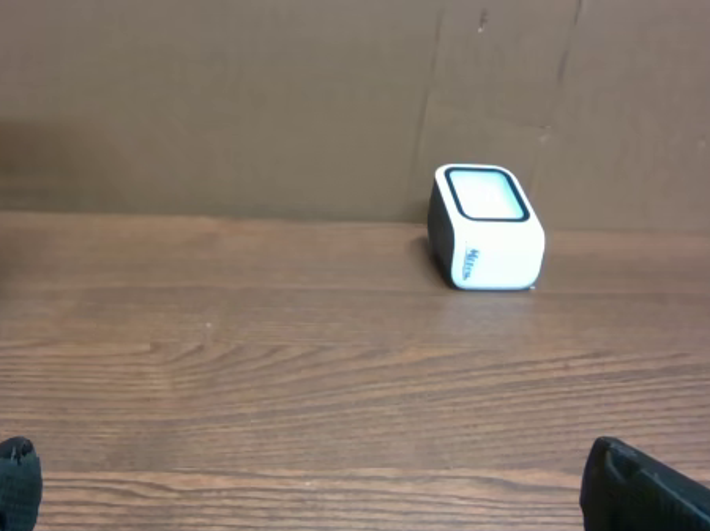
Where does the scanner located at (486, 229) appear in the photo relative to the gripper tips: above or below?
Above.
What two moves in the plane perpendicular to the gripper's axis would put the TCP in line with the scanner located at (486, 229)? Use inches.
6.7 inches right, 3.6 inches down.
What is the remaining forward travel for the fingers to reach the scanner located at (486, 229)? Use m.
0.380 meters.
